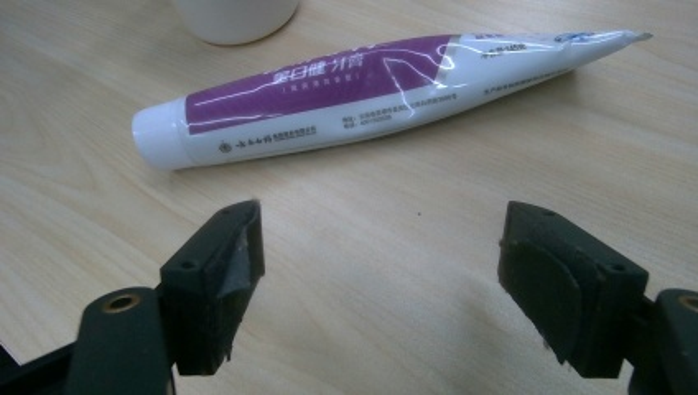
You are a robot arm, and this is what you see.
Query: How far is point (634,196) from me, looking through this camera?
1: 6.8 centimeters
2: 13.1 centimeters
3: 24.9 centimeters
4: 3.6 centimeters
Result: 2
Query: Camera distance of point (109,35)?
1: 22.2 centimeters
2: 47.8 centimeters
3: 102.9 centimeters
4: 10.3 centimeters
Result: 1
Query: How far off is point (484,139) from whoever took this picture?
1: 15.0 centimeters
2: 9.5 centimeters
Result: 1
Query: How far is point (336,69) away from point (390,250)?
1: 7.3 centimeters
2: 12.2 centimeters
Result: 1
Query: Checking: how far is point (336,69) from my camera right now?
1: 14.0 centimeters
2: 94.3 centimeters
3: 50.0 centimeters
4: 26.5 centimeters
Result: 1
